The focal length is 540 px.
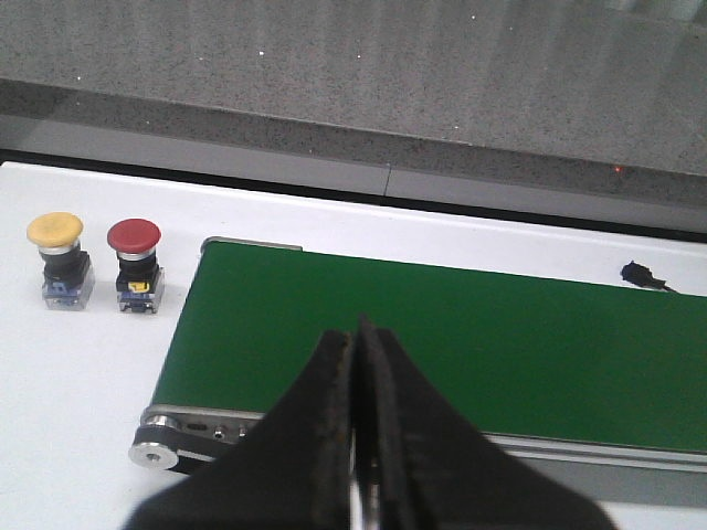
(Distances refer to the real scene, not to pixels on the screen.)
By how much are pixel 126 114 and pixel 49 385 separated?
0.281m

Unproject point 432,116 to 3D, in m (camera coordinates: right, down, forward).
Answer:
(0.085, -0.136, 0.592)

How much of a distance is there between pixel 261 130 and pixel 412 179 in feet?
0.570

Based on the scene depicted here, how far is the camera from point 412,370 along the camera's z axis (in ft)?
0.326

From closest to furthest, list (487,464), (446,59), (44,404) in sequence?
(487,464)
(44,404)
(446,59)

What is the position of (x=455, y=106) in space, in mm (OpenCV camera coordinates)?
(115, -153, 619)

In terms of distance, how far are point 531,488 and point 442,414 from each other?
21 mm

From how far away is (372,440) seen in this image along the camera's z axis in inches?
3.66

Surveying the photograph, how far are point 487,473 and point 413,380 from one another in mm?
30

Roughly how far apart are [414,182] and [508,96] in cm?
17.1

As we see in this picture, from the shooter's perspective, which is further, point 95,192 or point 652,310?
point 95,192

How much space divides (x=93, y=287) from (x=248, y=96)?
0.801 ft

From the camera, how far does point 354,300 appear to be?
40.6 centimetres

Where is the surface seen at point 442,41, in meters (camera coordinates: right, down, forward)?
(0.126, -0.286, 0.783)

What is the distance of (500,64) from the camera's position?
2.433 feet

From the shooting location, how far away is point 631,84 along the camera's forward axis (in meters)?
0.750

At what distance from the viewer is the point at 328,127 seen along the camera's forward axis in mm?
553

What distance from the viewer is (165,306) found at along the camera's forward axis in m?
0.463

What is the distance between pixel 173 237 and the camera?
0.530 meters

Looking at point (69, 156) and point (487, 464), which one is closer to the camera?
point (487, 464)

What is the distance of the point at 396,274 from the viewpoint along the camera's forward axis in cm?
43.4

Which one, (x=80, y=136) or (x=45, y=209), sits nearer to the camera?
(x=45, y=209)

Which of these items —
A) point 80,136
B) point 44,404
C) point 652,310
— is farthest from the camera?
point 80,136
